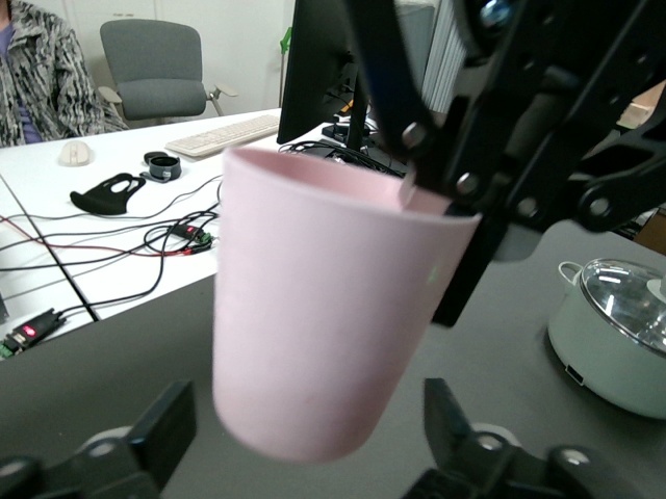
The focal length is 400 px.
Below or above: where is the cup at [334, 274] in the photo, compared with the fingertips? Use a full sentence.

The cup at [334, 274] appears above the fingertips in the photo.

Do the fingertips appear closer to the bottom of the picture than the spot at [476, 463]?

No.

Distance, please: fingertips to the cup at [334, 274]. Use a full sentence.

Measured at the fingertips, my distance to the cup at [334, 274] is 0.074 metres.

